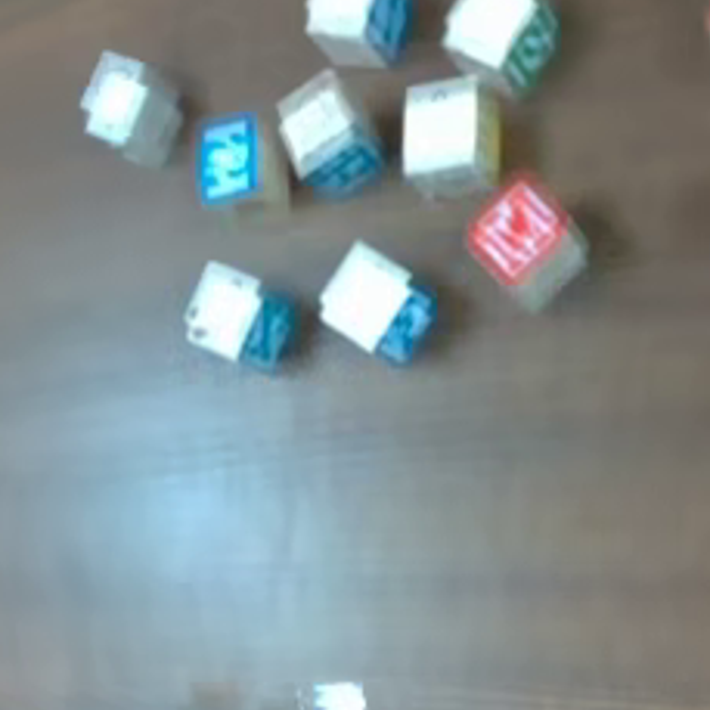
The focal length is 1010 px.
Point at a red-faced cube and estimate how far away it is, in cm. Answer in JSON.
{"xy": [525, 243], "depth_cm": 37.0}
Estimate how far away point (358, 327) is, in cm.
39.8
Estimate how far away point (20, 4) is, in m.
0.56
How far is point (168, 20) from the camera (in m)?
0.51
